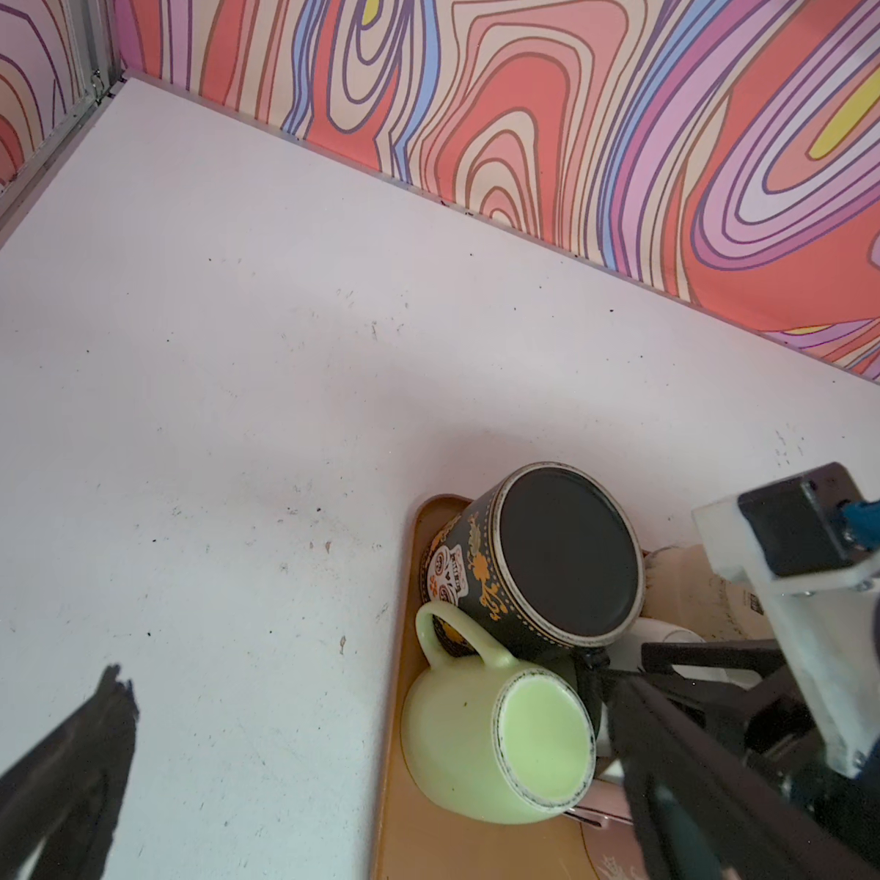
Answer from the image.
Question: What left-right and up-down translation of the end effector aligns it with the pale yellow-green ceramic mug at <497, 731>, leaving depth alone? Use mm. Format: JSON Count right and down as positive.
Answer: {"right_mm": 61, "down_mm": 140}

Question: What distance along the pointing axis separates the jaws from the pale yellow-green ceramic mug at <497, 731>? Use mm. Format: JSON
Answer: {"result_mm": 89}

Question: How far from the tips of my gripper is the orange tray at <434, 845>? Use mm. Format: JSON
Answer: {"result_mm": 275}

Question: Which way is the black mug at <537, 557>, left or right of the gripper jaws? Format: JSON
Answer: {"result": "right"}

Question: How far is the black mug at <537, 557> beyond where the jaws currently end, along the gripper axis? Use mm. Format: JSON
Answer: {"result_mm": 159}

